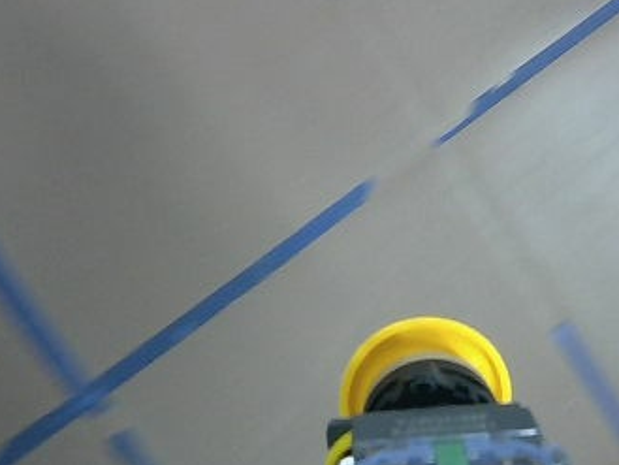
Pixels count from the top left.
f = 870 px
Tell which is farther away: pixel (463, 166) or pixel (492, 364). Pixel (463, 166).
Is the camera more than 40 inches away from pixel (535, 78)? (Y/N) N.
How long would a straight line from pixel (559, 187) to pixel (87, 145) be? ~9.8 inches.
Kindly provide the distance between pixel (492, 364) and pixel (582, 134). ~13.2 inches.
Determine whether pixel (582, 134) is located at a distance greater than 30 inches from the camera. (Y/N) N.
